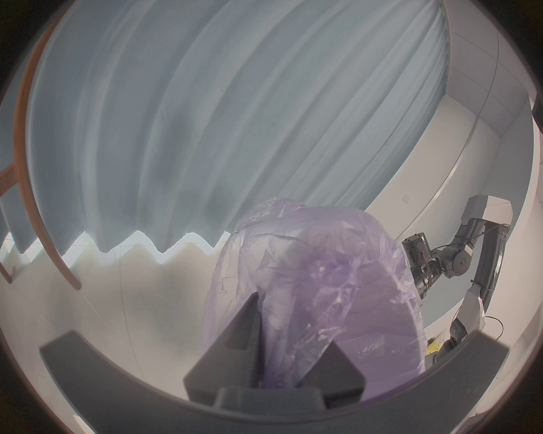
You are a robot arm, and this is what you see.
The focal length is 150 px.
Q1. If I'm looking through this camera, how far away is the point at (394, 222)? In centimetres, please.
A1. 149.6 centimetres.

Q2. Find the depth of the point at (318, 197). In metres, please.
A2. 0.771 metres.

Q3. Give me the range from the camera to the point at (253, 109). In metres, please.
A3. 0.340 metres.

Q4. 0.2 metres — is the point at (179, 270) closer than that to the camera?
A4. No.

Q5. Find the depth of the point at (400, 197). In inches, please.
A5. 56.9 inches.

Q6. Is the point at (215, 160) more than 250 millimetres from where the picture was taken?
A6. Yes.

